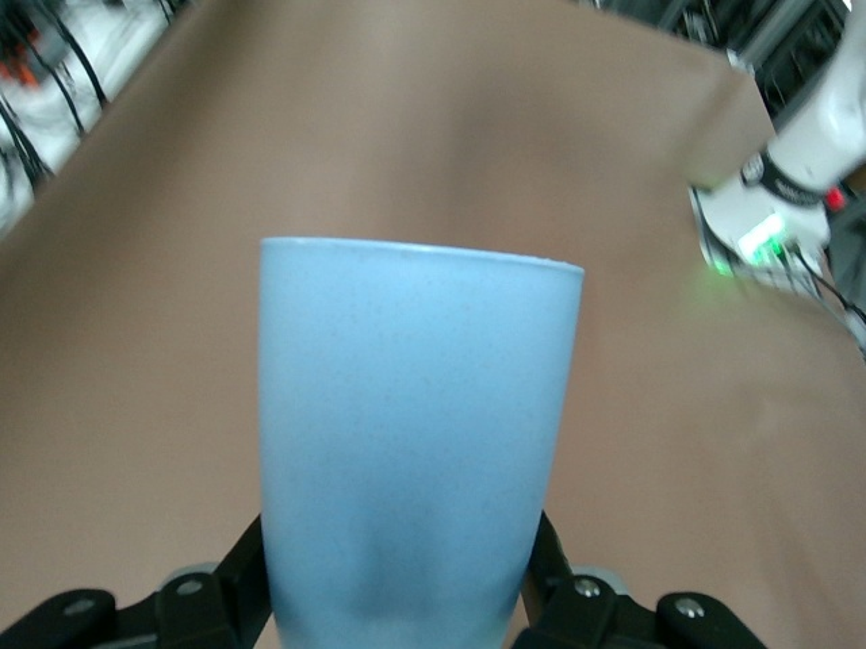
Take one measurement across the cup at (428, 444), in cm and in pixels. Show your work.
Real span ~ 6.3 cm
Edge pixels: (260, 442), (553, 447)
Span in pixels = sqrt((553 - 260)**2 + (447 - 442)**2) = 293 px
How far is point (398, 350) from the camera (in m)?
0.091
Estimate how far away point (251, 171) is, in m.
0.711
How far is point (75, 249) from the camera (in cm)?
58.7
